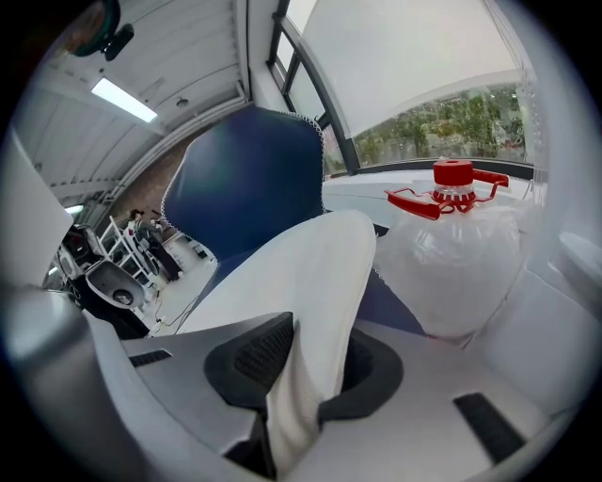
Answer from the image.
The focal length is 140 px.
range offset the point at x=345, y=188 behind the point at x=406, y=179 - 508 mm
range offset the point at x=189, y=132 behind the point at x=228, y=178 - 1775 mm
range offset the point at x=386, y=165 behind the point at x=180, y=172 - 649 mm
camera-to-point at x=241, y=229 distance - 364 mm
